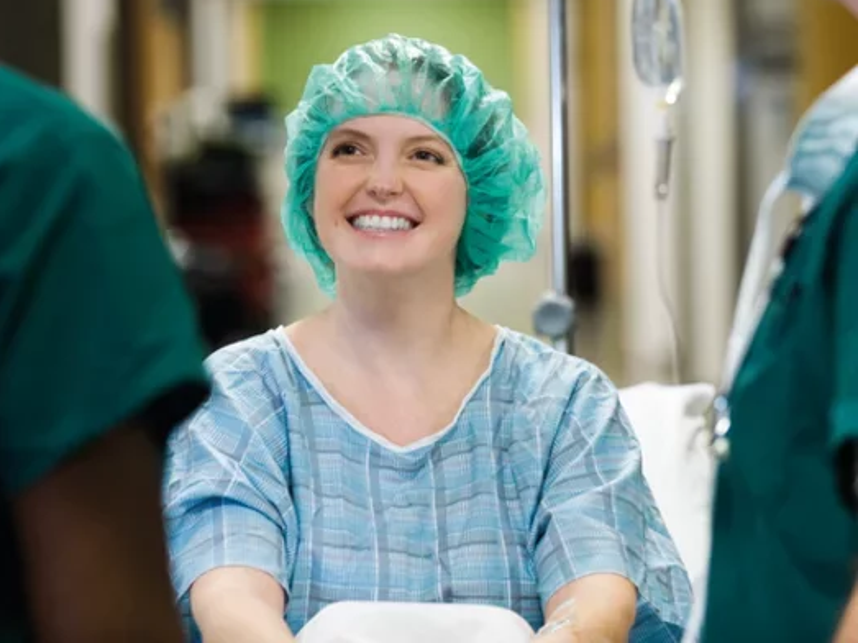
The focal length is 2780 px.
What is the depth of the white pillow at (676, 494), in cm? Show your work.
Edges: (695, 383), (692, 584)
Actual size ~ 19.1 cm
Size in pixels = sqrt((695 - 692)**2 + (584 - 383)**2) = 201 px
Depth = focal length * actual size / size in pixels = 2780 * 19.1 / 201 = 264.2 cm
